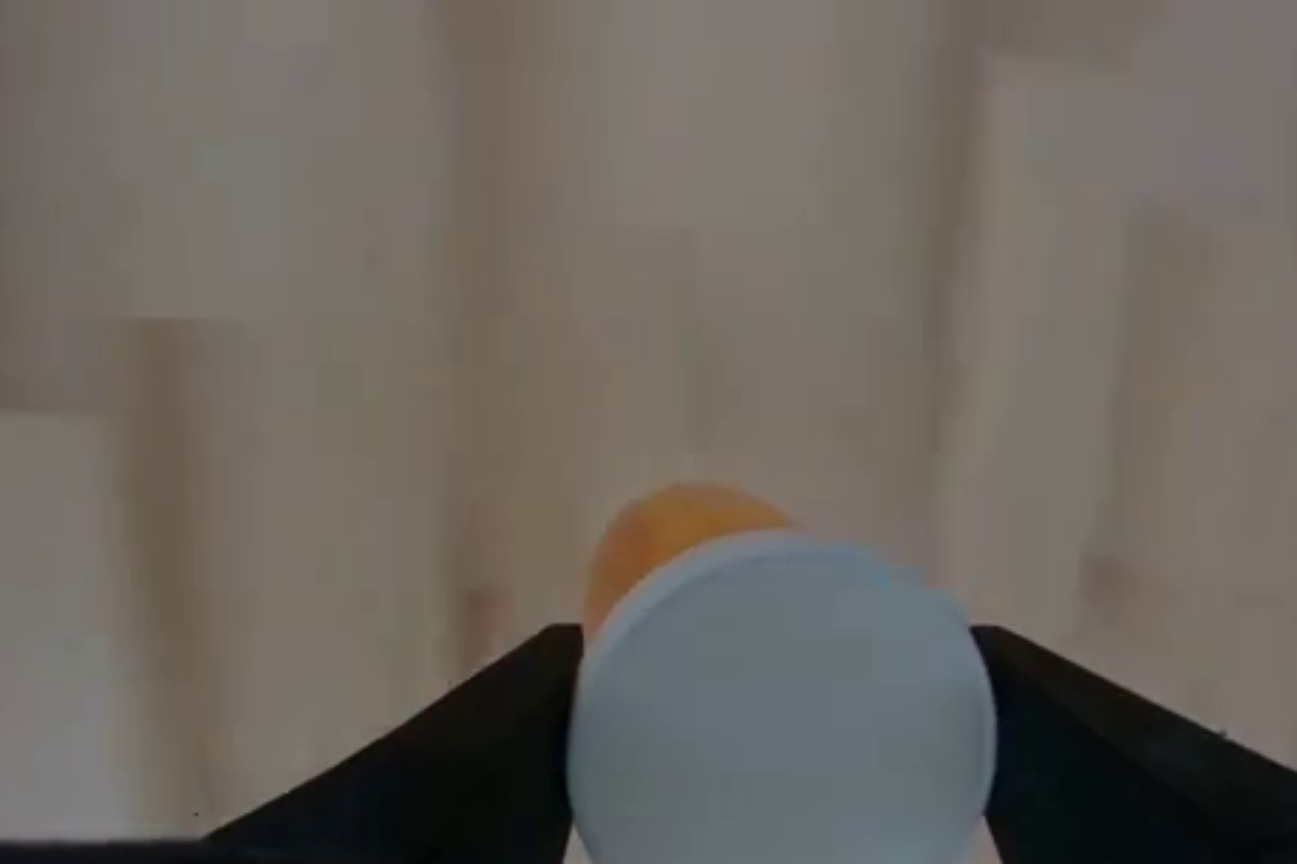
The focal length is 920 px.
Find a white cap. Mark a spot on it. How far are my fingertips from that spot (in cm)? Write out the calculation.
Where the fingertips would meet: at (788, 679), depth ≈ 11.0 cm
White cap: at (783, 720), depth ≈ 9.1 cm
Ahead = object depth - fingertip depth = 9.1 - 11.0 = -1.9 cm
Right of the fingertips ≈ -0.2 cm
Down from the fingertips ≈ 0.1 cm
Straight-line distance = √(ahead² + right² + down²) = √((-1.9)² + (-0.2)² + 0.1²) = 1.9 cm
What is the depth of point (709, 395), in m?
0.253
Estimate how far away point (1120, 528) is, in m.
0.271
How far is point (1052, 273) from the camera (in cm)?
25.3
